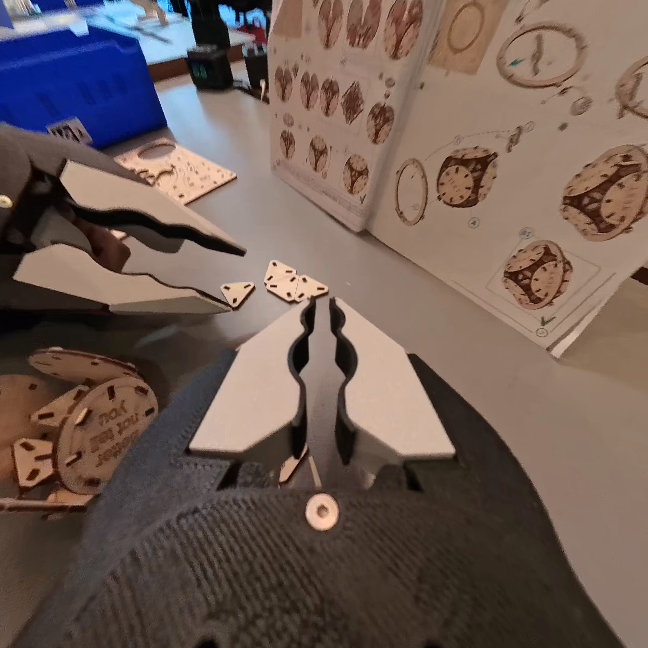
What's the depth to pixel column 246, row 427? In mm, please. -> 69
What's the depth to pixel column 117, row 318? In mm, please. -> 222
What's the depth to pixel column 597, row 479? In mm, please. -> 144
